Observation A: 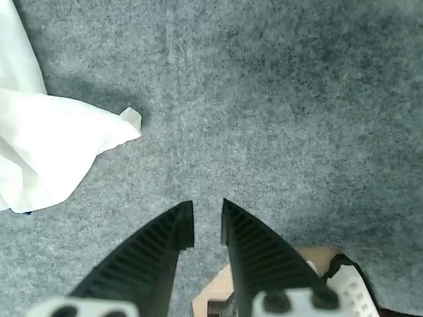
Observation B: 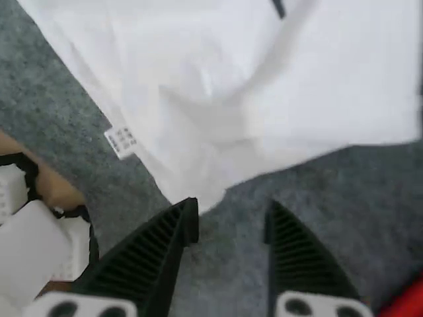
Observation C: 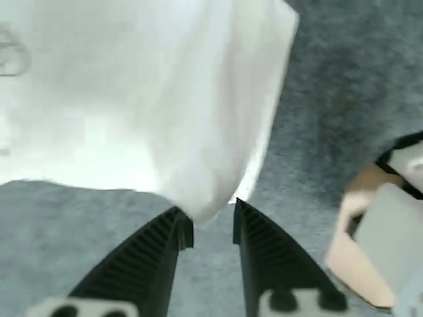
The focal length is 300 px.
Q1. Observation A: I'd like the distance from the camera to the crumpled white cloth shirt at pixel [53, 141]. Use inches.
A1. approximately 7 inches

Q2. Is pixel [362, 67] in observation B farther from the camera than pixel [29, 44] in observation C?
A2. no

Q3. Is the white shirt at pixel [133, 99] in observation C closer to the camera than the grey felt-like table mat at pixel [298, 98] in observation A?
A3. yes

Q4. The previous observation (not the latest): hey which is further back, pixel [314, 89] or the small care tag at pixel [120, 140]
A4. the small care tag at pixel [120, 140]

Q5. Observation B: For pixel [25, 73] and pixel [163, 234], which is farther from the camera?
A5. pixel [25, 73]

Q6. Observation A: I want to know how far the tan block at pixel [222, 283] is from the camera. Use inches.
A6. approximately 10 inches

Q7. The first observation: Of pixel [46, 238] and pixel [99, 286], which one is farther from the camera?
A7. pixel [46, 238]

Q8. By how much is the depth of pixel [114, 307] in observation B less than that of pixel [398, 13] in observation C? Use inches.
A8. 3 inches

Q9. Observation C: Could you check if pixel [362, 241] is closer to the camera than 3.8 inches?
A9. no

